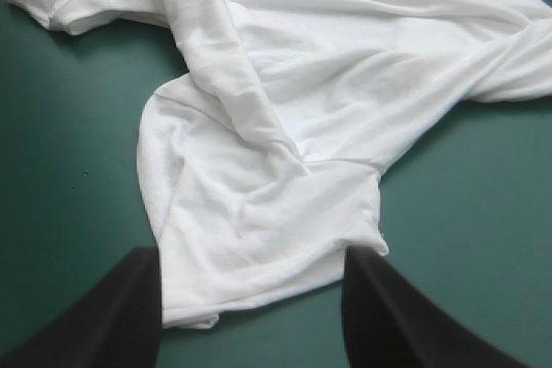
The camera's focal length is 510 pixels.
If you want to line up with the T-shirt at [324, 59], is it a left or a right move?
Right.
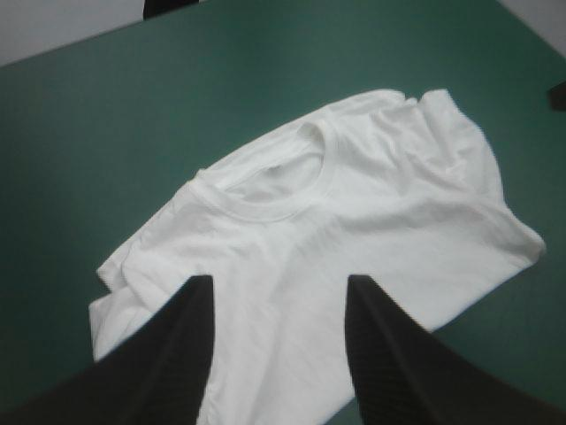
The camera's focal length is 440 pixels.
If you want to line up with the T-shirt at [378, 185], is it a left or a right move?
Right.
